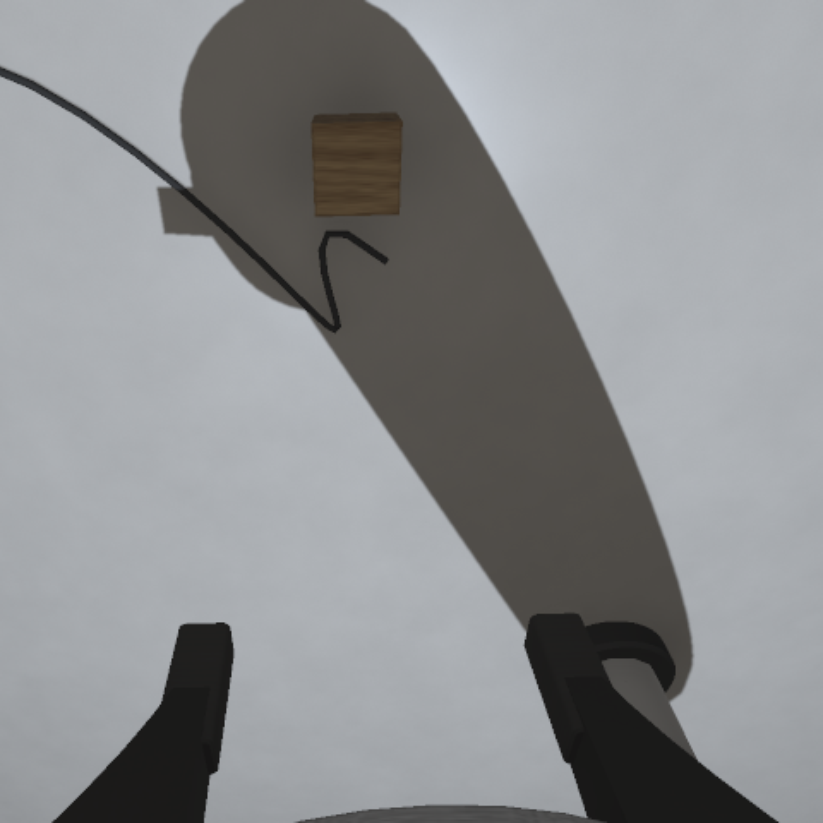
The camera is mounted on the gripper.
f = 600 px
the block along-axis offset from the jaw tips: 177 millimeters
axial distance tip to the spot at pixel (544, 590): 212 millimeters
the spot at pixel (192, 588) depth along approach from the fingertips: 221 millimeters
